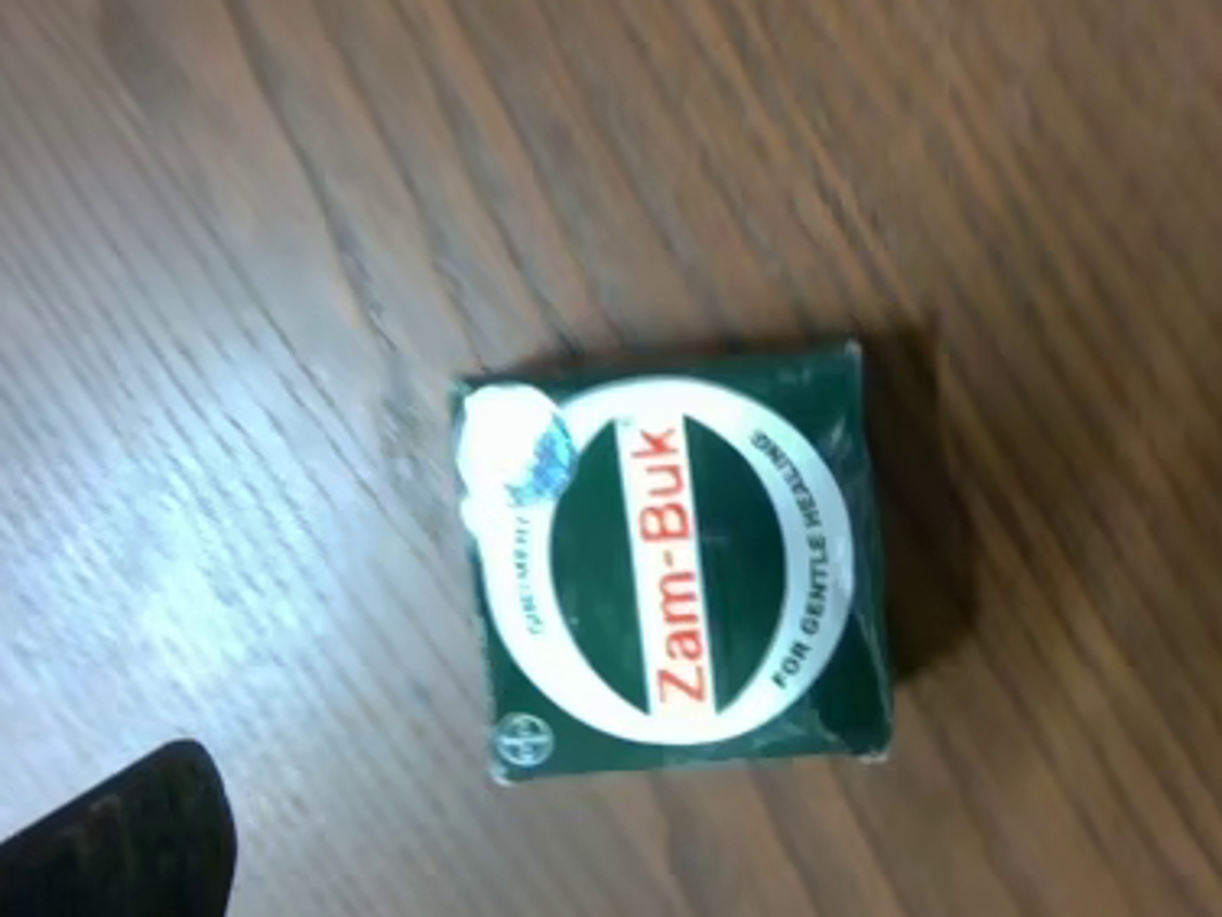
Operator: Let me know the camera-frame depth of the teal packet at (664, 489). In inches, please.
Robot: Roughly 6 in from the viewpoint.
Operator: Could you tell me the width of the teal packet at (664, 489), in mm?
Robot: Maybe 60 mm.
